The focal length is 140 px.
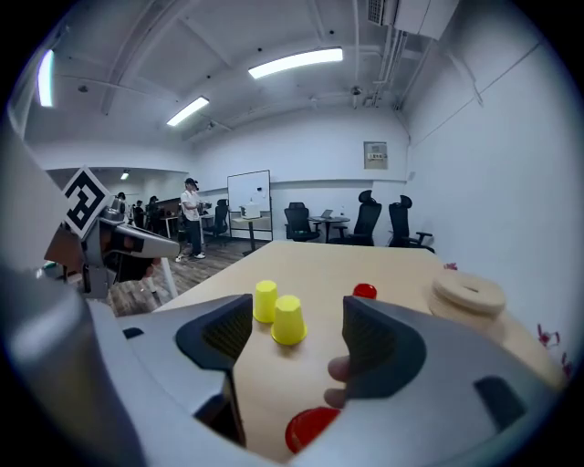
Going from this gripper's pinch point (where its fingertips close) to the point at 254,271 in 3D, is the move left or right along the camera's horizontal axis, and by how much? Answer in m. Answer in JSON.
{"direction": "left", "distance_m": 0.158}

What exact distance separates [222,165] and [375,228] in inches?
160.21

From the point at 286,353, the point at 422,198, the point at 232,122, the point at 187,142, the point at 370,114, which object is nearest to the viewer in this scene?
the point at 286,353

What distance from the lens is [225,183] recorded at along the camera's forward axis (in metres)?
3.343

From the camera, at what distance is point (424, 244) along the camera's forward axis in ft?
5.379

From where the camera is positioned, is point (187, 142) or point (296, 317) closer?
point (296, 317)

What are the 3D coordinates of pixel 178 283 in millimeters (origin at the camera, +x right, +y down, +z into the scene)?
(-1660, 752, 1497)

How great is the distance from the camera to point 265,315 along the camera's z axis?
0.263 m

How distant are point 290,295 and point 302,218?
2.468 metres

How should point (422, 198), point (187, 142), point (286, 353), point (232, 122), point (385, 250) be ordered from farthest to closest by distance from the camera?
point (187, 142) > point (232, 122) > point (422, 198) > point (385, 250) > point (286, 353)

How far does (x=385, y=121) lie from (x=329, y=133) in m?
1.164

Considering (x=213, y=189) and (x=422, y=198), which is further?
(x=213, y=189)

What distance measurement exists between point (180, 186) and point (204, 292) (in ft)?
17.836

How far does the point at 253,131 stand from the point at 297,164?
1485mm

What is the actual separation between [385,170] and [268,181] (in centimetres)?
235.6

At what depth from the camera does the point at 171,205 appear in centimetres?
410.3

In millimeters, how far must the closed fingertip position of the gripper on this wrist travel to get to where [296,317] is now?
150

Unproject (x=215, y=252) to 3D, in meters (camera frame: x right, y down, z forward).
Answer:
(-1.794, 0.500, 2.756)

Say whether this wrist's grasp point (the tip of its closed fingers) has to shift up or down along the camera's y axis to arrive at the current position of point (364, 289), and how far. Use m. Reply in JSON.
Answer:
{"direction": "down", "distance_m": 0.074}

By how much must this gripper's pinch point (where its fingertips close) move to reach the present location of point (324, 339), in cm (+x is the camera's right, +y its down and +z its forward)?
(6.0, 16.0, 11.5)

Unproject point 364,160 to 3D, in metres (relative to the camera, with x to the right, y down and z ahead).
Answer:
(1.290, -1.315, 2.319)

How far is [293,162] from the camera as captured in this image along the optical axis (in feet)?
8.978

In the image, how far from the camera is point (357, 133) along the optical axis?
224.0cm

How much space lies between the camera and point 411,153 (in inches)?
74.32

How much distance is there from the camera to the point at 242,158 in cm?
306.5

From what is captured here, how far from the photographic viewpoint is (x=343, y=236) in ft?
6.808

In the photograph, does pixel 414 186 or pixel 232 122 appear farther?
pixel 232 122
